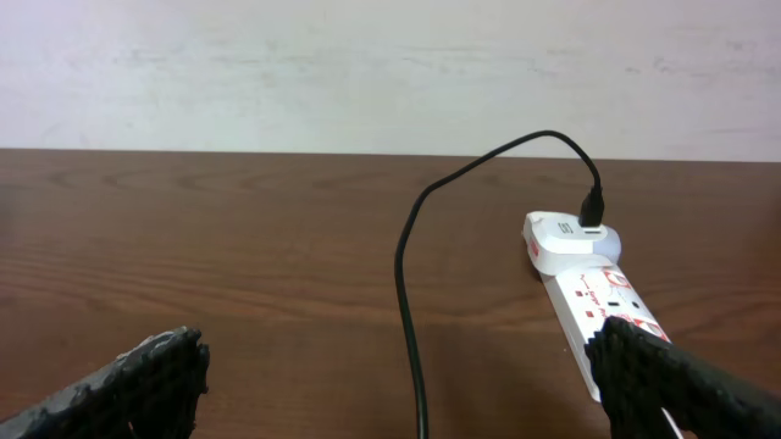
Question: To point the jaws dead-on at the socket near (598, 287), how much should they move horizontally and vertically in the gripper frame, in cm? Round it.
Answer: To center the socket near (598, 287) on the tool axis, the gripper moves 17 cm to the right and 11 cm down.

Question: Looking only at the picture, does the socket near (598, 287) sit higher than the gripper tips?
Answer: Yes.

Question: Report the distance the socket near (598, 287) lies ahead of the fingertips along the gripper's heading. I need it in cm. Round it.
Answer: About 19 cm.

